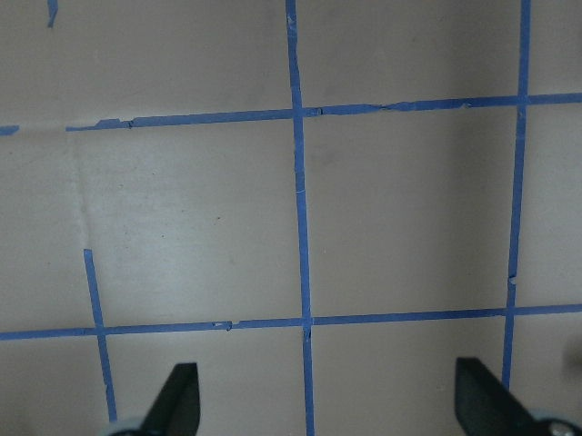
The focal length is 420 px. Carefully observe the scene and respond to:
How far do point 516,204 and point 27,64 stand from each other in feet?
1.802

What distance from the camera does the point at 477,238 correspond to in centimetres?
47.8

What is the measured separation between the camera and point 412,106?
44.9 centimetres

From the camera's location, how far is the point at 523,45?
0.434 m

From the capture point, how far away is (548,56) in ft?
1.431

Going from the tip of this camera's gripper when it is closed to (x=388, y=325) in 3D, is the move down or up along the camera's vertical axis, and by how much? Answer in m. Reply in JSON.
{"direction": "down", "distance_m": 0.070}

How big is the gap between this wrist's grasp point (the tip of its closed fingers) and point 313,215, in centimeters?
32.0

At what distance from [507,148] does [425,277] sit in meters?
0.168

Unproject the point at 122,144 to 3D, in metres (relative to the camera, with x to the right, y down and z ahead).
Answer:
(-0.185, -0.080, 0.460)

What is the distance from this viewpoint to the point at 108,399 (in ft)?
1.726

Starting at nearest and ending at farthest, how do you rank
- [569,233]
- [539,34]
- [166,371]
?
1. [539,34]
2. [569,233]
3. [166,371]

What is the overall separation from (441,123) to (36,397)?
0.585 meters

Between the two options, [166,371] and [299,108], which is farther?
[166,371]

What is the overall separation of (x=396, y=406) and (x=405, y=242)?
210 millimetres

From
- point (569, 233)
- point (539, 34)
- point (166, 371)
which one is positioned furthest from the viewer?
point (166, 371)

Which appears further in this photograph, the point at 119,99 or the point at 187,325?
the point at 187,325

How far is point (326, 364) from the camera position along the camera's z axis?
1.684 feet

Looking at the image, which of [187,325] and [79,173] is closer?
[79,173]

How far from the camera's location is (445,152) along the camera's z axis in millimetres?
459

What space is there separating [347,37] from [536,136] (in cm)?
22.8

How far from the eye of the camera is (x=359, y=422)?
530 mm

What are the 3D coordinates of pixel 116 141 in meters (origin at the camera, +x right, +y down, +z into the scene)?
(-0.191, -0.084, 0.459)

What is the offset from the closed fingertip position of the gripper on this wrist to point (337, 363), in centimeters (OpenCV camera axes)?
(4.3, 11.9, 35.3)

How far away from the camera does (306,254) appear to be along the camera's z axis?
0.484 meters

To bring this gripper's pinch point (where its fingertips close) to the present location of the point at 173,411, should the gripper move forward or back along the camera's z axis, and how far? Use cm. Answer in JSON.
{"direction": "back", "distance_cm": 4.4}

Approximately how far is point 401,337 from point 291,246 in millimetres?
173

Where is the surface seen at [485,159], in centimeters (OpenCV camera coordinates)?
(20.9, -6.4, 46.0)
